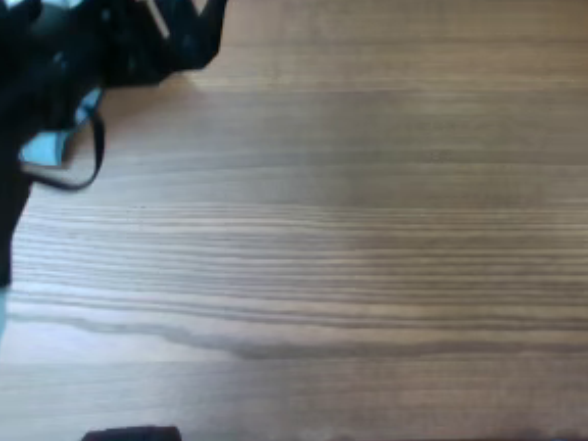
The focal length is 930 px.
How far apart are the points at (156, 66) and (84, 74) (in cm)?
3.9
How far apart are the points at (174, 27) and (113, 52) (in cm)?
3.8
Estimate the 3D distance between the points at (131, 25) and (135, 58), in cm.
2.2
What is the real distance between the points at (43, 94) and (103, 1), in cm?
6.2
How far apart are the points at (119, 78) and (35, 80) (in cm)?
6.4
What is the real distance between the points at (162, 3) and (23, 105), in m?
0.096
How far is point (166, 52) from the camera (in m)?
0.545
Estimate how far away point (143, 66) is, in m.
0.534
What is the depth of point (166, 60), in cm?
54.3
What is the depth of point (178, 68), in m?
0.554
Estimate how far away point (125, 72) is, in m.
0.544
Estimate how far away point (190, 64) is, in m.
0.548
